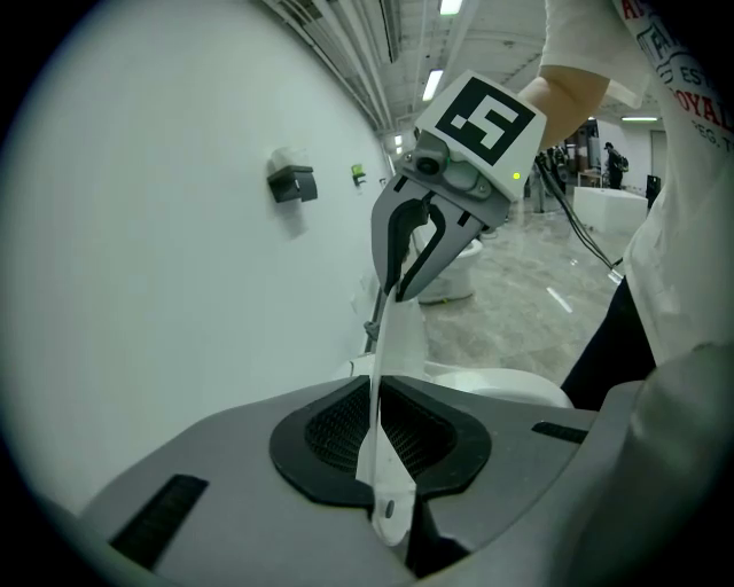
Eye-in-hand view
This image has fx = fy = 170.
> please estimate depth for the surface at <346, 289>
about 1019mm
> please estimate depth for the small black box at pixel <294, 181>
about 514mm
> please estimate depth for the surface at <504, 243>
about 1927mm
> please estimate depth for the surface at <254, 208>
about 448mm
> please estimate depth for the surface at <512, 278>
about 1345mm
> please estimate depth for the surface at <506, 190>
about 112mm
